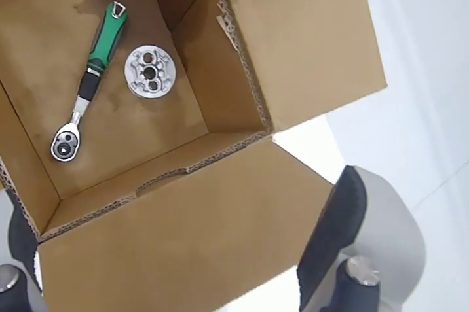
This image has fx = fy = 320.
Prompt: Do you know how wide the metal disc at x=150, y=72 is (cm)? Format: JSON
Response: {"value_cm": 6.0}

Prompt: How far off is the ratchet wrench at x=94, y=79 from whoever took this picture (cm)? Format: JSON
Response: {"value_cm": 38.0}

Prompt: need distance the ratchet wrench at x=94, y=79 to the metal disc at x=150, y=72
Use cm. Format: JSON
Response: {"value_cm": 7.0}

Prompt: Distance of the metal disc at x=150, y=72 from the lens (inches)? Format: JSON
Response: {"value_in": 14.5}

